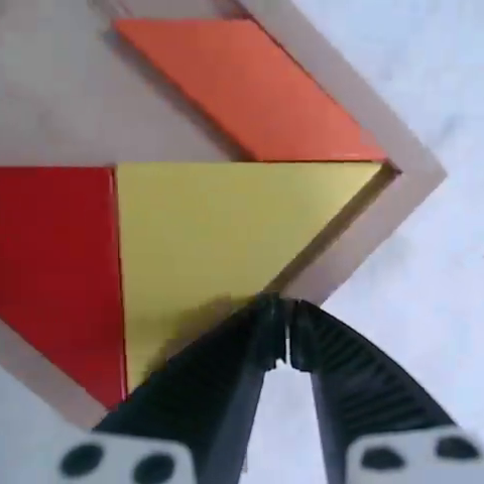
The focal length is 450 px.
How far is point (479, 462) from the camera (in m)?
0.073
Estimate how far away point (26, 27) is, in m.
0.112
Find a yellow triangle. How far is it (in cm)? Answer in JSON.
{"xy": [211, 231], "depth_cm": 11.7}
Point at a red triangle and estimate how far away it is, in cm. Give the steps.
Pixel: (45, 242)
Edge pixels: (48, 167), (48, 358)
Size in the image = 358 - 167 = 191 px
Physical size ≈ 4.9 cm
Distance from the camera = focal length * physical size / size in the image = 450 * 4.9 / 191 = 11.5 cm
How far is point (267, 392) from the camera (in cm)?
13.5
